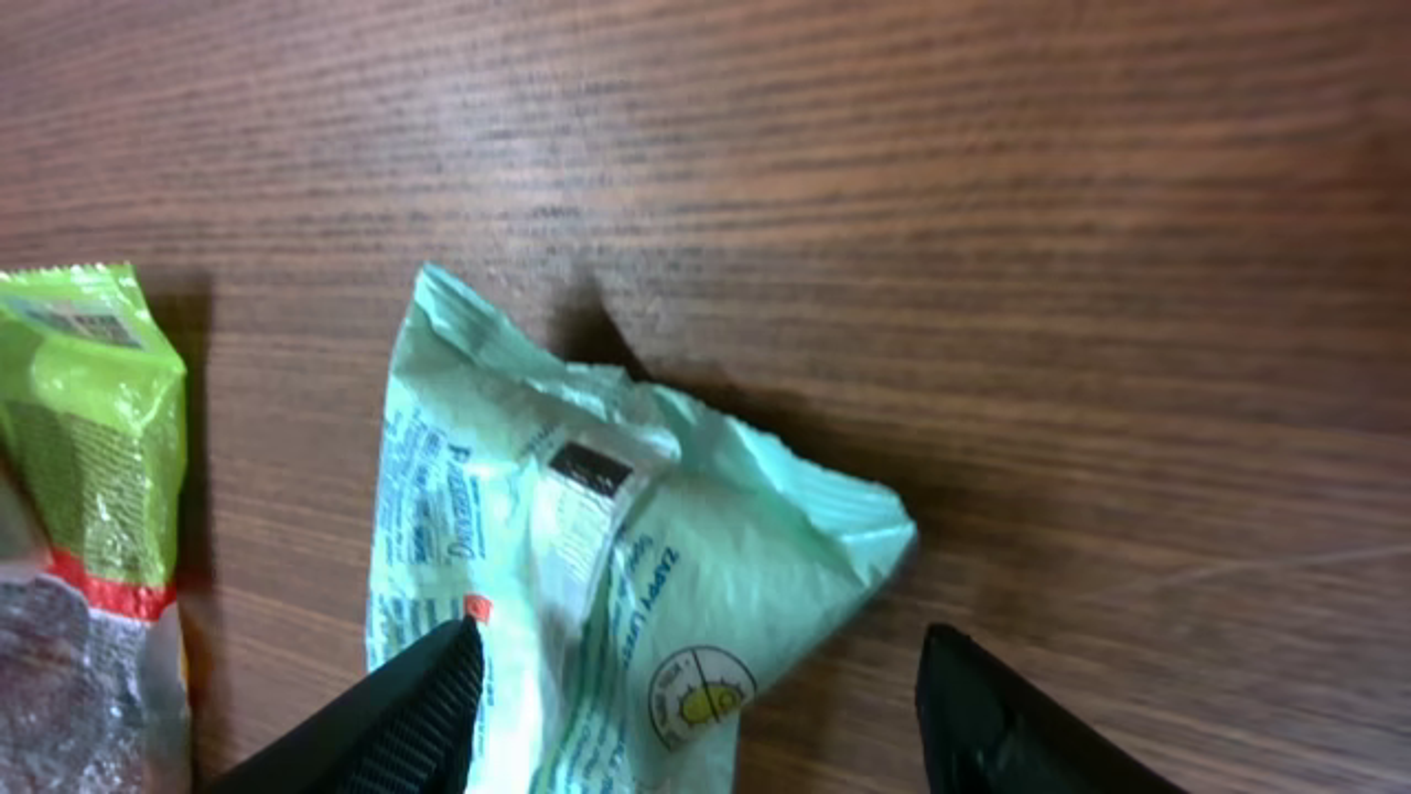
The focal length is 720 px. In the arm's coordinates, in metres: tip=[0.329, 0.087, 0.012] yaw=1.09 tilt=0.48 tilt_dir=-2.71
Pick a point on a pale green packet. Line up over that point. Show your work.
Pale green packet: at (658, 554)
Where the gripper would land: (697, 657)
Offset right in the image ≈ -0.003 m
Offset up in the image ≈ 0.016 m
Image right, in the arm's axes = (cos(yaw), sin(yaw)) = (cos(1.09), sin(1.09)) = (0.462, 0.887)
Image up, in the arm's axes = (-sin(yaw), cos(yaw)) = (-0.887, 0.462)
Move = offset right × image right + offset up × image up = -0.003 × (0.462, 0.887) + 0.016 × (-0.887, 0.462) = (-0.016, 0.005) m
Goal = tip + move = (0.329, 0.087) + (-0.016, 0.005) = (0.313, 0.092) m
Distance to move = √((-0.016)² + 0.005²) = 0.017 m
Already lined up (within 0.02 m)? 0.017 < 0.02, so yes
